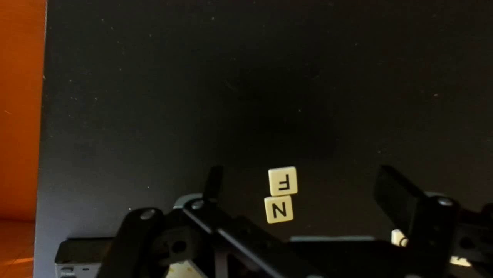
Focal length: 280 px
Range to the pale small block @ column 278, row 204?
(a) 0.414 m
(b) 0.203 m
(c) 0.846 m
(b) 0.203 m
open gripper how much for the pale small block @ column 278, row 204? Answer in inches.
0.8 in.
